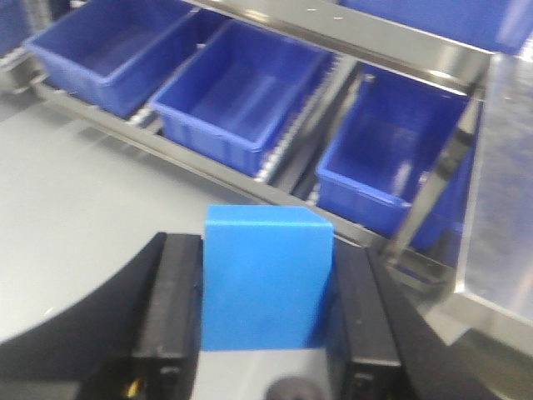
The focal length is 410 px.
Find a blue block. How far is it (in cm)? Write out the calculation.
Position in the image: (267, 253)
Endpoints: (265, 348), (269, 206)
Size in the image = sqrt((269 - 265)**2 + (348 - 206)**2) = 142 px
Actual size ~ 3.9 cm
Distance = focal length * actual size / size in the image = 410 * 3.9 / 142 = 11.3 cm
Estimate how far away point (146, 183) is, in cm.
130.4
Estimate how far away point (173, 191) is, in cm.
133.5
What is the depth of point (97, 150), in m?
1.38
